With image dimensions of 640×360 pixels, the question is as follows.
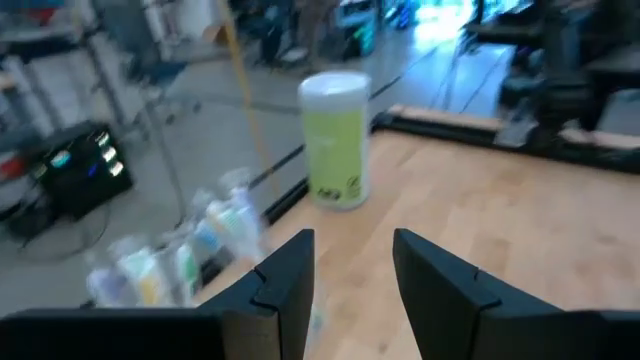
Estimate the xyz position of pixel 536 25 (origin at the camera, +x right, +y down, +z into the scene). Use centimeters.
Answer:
(67.9, -50.2, 101.7)

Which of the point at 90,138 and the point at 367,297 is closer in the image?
the point at 367,297

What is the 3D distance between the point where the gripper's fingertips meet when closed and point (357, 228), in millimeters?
423

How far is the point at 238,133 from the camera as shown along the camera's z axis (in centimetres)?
292.8

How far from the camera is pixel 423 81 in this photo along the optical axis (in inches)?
141.68

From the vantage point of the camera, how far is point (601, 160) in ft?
1.979

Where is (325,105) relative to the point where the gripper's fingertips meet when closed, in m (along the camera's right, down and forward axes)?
(-0.006, -0.130, 0.350)

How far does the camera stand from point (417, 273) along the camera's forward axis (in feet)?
0.280

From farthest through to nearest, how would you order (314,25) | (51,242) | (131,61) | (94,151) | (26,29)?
(314,25) > (131,61) > (26,29) > (94,151) > (51,242)

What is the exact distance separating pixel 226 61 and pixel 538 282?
17.631ft

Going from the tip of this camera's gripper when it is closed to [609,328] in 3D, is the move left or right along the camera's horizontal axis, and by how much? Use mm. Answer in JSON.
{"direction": "right", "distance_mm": 21}

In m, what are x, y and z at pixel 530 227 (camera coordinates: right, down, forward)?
(0.319, 0.068, 0.494)

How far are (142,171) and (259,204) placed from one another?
1121 millimetres

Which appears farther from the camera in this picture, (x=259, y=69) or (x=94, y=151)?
(x=259, y=69)

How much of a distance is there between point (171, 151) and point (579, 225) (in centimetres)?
280.5

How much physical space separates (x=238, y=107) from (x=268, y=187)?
164.3 centimetres

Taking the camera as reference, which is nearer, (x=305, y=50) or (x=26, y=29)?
(x=26, y=29)

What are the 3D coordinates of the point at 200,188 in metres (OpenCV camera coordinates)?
(-0.835, 0.034, 2.212)

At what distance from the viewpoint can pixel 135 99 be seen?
3374 millimetres

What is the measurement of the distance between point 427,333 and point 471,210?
20.05 inches

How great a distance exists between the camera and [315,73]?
13.667 ft

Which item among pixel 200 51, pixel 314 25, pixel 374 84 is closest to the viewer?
pixel 374 84

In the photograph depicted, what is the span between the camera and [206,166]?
2.461m

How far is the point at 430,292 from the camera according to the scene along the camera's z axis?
78 millimetres

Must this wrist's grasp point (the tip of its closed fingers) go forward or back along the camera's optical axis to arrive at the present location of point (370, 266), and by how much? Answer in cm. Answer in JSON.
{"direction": "forward", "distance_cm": 34.8}

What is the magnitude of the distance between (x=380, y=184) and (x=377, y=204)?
0.208 ft

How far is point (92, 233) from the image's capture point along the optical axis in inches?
74.60
